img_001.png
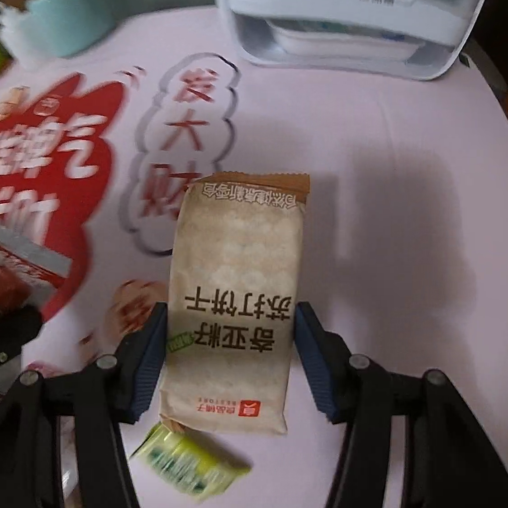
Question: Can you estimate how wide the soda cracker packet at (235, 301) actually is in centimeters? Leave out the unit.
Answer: 5.3

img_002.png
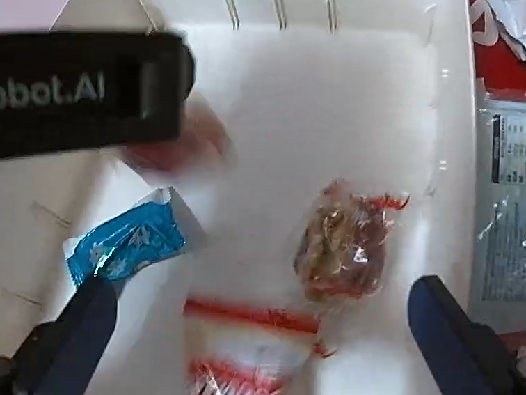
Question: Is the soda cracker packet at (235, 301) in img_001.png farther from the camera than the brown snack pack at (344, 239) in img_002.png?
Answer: Nope

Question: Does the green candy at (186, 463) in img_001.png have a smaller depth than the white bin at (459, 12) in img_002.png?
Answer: Yep

